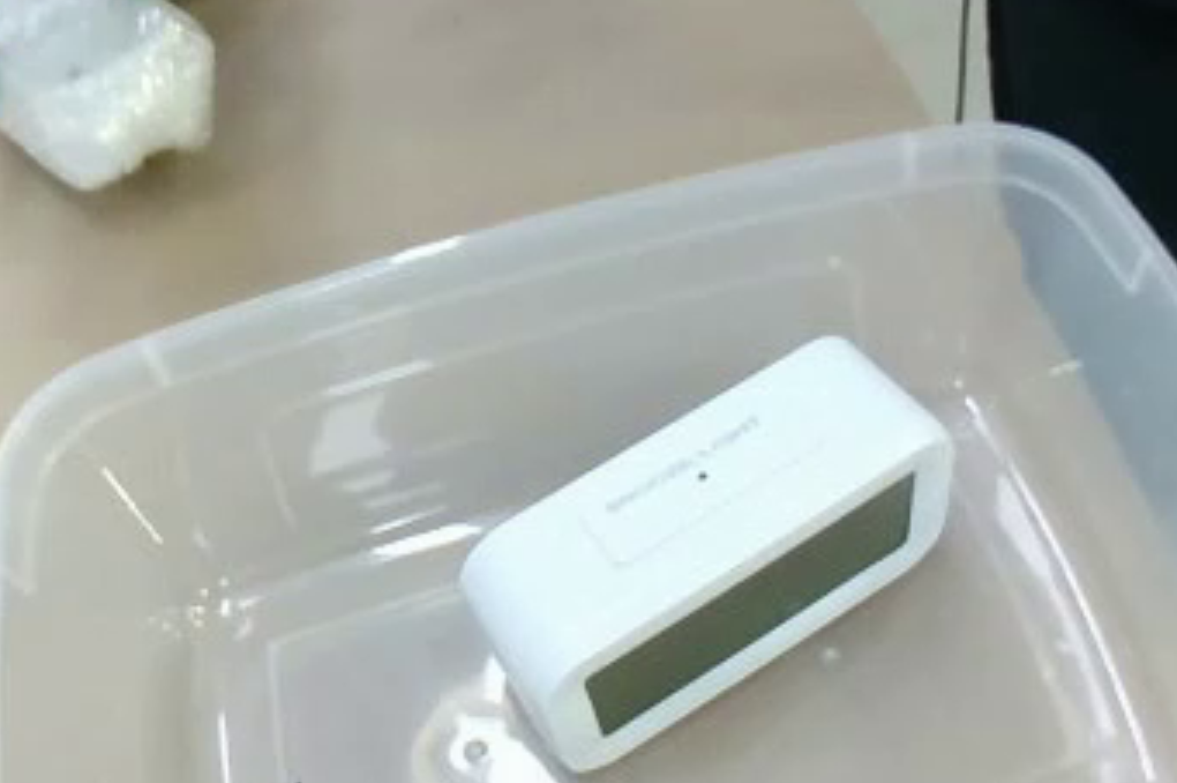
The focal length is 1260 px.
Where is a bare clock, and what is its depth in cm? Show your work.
Position in the image: (707, 538)
Opposite edges: (507, 673), (931, 418)
Apparent span = sqrt((931 - 507)^2 + (673 - 418)^2) = 495 px
Actual span ≈ 13.2 cm
Distance from the camera = focal length * actual span / apparent span = 1260 * 13.2 / 495 = 33.6 cm
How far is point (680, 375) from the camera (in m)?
0.39
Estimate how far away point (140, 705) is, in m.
0.37
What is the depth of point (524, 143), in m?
0.52
